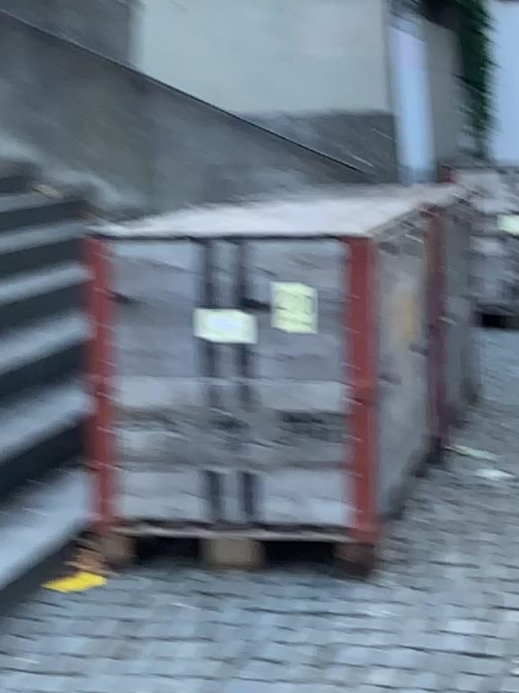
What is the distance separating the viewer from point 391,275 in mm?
4044

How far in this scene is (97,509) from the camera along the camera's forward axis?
13.3 ft

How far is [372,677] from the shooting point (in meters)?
3.21

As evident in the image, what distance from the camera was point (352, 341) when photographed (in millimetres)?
3808

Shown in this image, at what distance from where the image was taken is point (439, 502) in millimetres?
4483

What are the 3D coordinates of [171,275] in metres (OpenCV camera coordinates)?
(-0.24, -0.20, 3.89)

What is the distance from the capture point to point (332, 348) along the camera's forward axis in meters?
3.81

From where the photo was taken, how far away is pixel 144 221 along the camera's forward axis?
400cm

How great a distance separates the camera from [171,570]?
157 inches

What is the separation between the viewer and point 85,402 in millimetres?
4017
